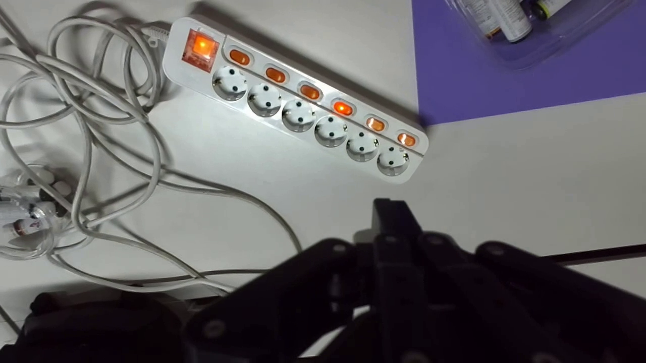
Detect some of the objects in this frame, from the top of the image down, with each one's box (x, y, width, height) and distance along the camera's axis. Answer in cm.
clear plastic container: [446, 0, 187, 70]; 39.3 cm
purple sheet: [412, 0, 234, 126]; 43.9 cm
white power cable: [0, 14, 302, 280]; 46.1 cm
white power strip: [163, 17, 265, 167]; 40.0 cm
clear plastic container: [0, 165, 68, 95]; 49.7 cm
white bottle: [0, 186, 50, 16]; 48.2 cm
white bottle: [0, 201, 56, 23]; 47.7 cm
white bottle: [0, 218, 45, 24]; 49.8 cm

